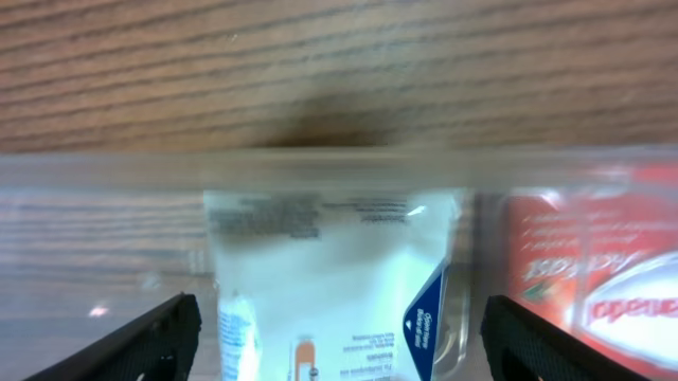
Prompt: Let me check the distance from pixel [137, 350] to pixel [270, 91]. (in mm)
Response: ~108 mm.

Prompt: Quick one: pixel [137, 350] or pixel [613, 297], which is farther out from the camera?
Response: Pixel [613, 297].

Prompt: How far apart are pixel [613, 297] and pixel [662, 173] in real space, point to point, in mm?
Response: ~51 mm.

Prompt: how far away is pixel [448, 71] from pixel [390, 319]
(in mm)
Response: ~101 mm.

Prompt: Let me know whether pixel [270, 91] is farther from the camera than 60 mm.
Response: Yes.

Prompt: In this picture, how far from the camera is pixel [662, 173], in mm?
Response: ~129 mm.

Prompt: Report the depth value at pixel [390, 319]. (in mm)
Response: ~115 mm.

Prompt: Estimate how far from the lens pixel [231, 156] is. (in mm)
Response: ~151 mm.

